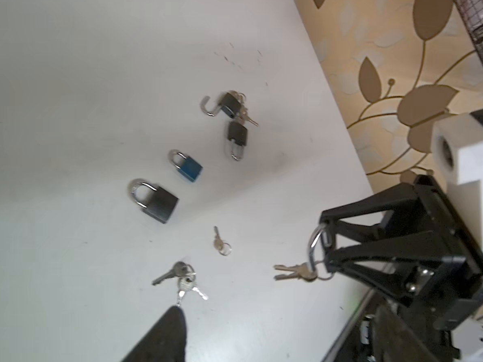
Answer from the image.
**Question:** If this photo were flipped left to right, would the open black lock at 228,105 appear to the left or right of the spare padlock at 153,200?
**Answer:** left

**Question:** If a person described the closed black lock at 238,135 as being to the left of the spare padlock at 153,200 here, did they get it right?
**Answer:** no

